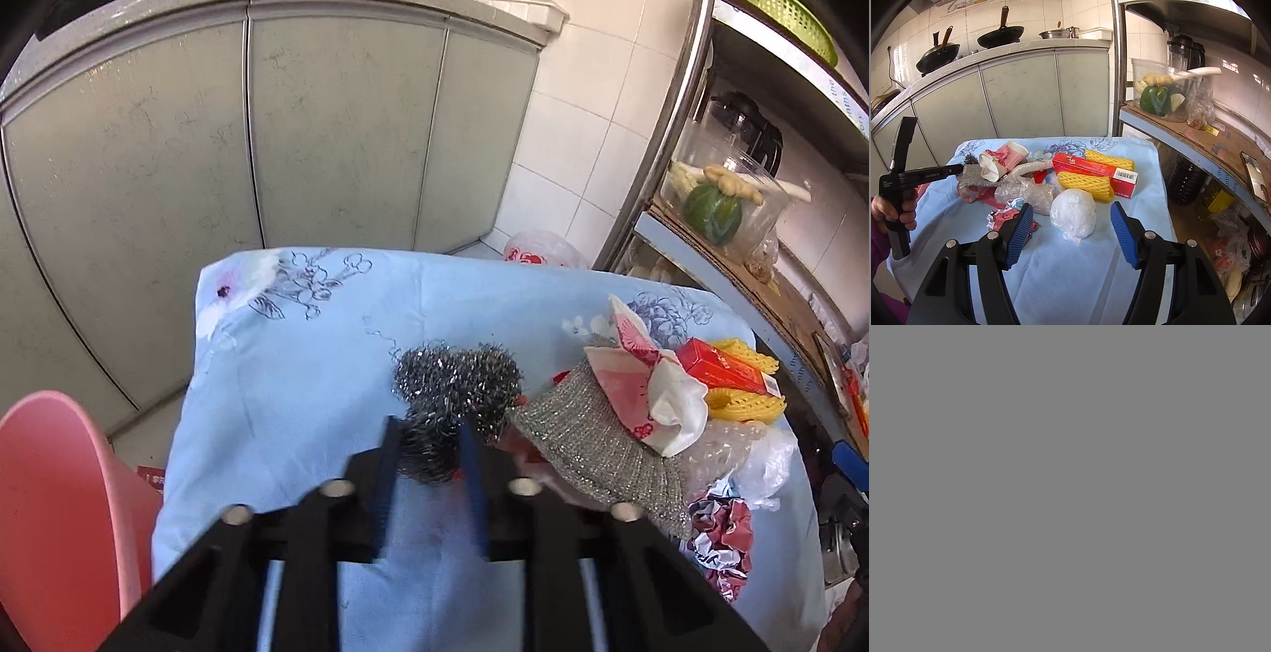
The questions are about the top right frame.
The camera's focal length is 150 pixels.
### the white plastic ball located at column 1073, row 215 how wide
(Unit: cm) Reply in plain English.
I'd say 5.9 centimeters.

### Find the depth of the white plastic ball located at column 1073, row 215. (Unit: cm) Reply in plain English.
That's 16.2 centimeters.

